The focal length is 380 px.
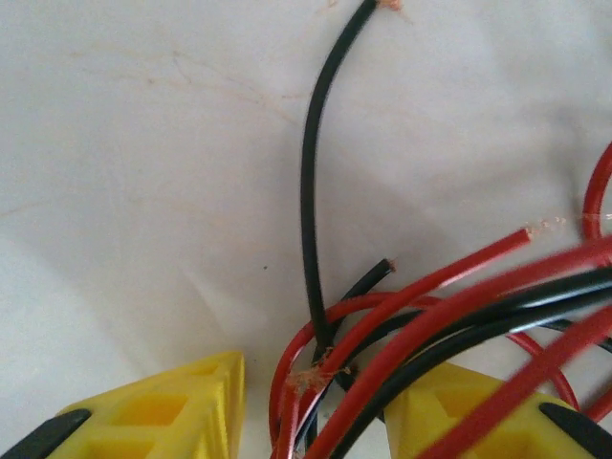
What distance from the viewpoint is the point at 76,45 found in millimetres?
81

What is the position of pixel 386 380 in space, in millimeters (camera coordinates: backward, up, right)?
(-72, -29, 15)

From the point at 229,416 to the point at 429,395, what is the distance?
4.2 centimetres

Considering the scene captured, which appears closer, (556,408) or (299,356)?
(556,408)

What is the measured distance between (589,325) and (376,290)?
1.62 inches

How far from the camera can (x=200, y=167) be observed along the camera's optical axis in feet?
0.280

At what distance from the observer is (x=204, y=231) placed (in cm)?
8.8

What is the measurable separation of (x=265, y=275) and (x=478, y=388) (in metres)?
0.050

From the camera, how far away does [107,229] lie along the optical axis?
88 millimetres

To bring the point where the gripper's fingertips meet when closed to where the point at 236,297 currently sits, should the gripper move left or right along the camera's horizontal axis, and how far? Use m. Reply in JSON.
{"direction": "left", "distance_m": 0.018}

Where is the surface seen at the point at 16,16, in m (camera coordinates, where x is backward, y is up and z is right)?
(-0.081, 0.046, -0.062)

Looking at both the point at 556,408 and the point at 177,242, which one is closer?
the point at 556,408

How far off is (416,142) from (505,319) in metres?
0.041

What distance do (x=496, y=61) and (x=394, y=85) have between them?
0.075 feet

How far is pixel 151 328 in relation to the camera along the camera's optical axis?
92mm

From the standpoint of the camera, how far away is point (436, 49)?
8.1cm

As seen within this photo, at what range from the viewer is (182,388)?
72mm

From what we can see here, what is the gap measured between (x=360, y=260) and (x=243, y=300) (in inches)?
1.16

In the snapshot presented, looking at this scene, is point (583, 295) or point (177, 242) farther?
point (177, 242)

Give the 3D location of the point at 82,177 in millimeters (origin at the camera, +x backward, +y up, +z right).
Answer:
(-86, 12, -52)

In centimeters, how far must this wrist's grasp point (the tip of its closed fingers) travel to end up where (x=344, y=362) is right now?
1.1

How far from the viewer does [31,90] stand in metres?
0.083

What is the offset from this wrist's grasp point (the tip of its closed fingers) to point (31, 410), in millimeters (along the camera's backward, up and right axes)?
(-2, -12, -73)

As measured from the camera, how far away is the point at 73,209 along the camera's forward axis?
0.087 metres
